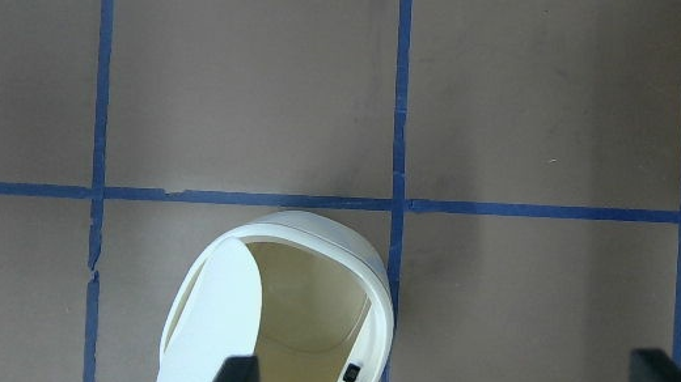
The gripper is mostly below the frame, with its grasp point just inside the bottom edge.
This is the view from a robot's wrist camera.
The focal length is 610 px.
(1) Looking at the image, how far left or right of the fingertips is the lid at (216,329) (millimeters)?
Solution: 118 millimeters left
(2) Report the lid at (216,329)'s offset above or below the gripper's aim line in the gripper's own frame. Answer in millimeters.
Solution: 67 millimeters down
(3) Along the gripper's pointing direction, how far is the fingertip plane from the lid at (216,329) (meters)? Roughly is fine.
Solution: 0.19 meters
